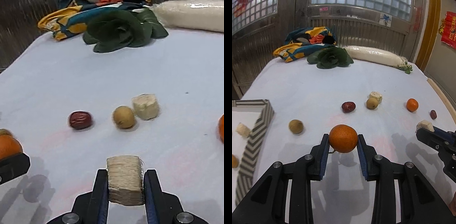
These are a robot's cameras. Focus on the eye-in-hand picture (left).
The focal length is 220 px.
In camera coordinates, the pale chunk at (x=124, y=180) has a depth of 11.0 cm.
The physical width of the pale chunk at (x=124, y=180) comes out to 1.8 cm.
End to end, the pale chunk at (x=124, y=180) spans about 2.8 cm.
